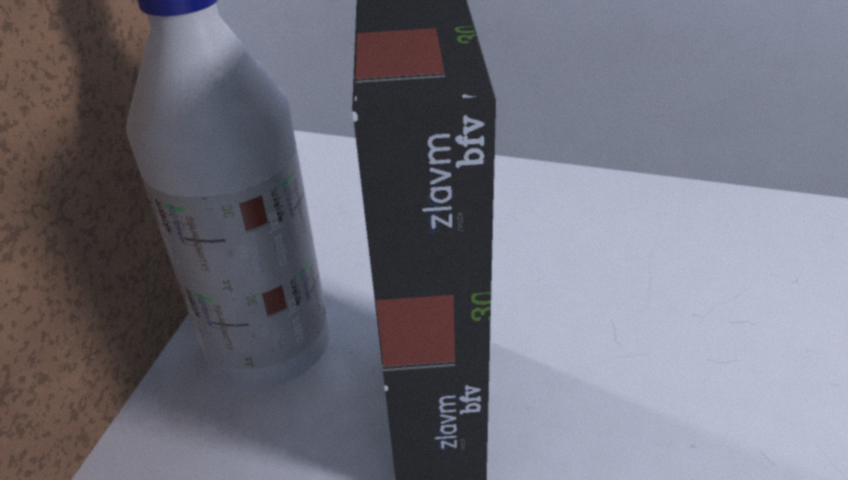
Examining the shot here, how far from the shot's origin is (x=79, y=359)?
1.055ft

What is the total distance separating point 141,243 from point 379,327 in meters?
0.17

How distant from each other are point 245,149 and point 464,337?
0.12m

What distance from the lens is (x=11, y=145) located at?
0.27 metres

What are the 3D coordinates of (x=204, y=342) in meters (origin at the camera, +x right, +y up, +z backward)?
(-0.109, -0.051, -0.354)

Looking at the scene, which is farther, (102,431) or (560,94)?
(560,94)

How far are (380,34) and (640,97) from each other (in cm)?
51.8

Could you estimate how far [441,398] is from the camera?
0.27 m

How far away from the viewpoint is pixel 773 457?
320mm

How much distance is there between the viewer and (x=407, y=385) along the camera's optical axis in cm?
26.8

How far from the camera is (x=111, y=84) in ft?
1.05

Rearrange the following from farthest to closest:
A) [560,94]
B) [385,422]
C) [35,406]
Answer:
[560,94] → [385,422] → [35,406]

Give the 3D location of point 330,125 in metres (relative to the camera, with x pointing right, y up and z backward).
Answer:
(-0.108, 0.132, -0.822)

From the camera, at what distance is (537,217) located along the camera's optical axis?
46.6cm

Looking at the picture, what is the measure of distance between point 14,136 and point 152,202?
5.7 cm

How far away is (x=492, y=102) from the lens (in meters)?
0.20

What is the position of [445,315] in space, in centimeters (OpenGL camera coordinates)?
(0.7, -2.6, -24.6)

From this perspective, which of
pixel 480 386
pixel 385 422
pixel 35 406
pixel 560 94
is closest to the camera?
pixel 480 386

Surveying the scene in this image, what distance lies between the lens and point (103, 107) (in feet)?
1.04

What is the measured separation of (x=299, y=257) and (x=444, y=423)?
105 millimetres

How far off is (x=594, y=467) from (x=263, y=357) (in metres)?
0.17

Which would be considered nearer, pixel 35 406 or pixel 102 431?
pixel 35 406

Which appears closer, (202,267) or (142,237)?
(202,267)
